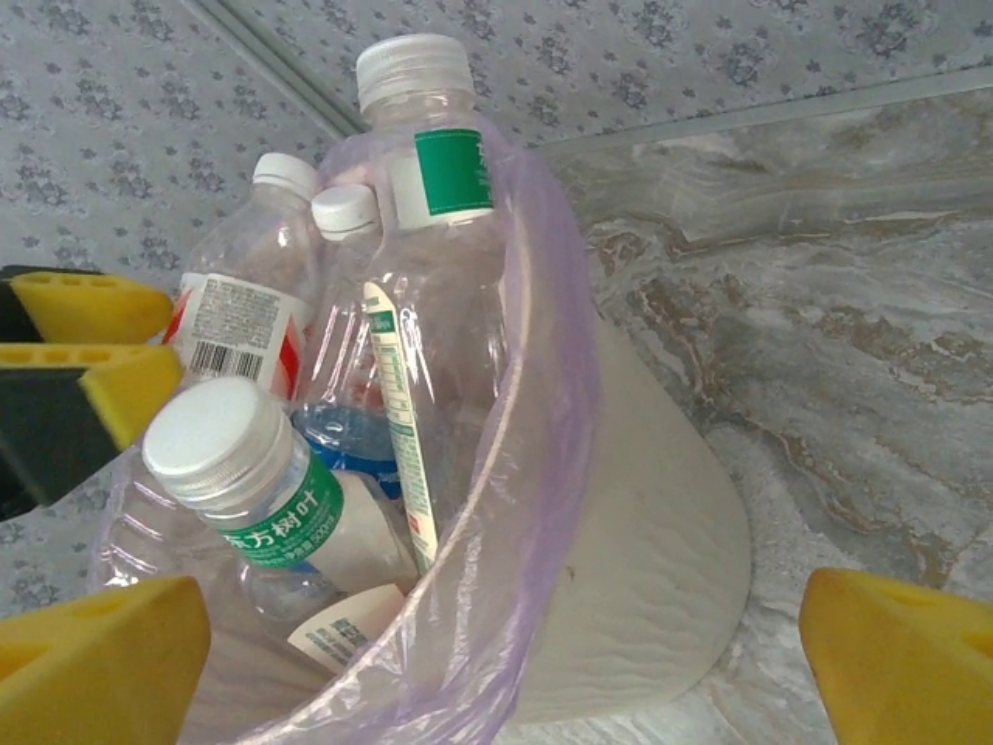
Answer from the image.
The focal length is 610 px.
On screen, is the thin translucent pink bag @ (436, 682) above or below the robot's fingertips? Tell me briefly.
The thin translucent pink bag @ (436, 682) appears below the robot's fingertips in the 2D image.
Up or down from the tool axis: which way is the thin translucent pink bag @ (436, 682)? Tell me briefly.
Move down.
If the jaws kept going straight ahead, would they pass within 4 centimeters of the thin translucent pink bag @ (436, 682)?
no
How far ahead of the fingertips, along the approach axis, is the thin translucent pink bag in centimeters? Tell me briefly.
Around 4.6 centimeters to go.
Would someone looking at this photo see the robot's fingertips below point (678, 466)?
Yes.
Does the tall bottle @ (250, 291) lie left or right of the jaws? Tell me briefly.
Pretty sure it's left.
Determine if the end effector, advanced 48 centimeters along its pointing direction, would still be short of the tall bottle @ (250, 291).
no
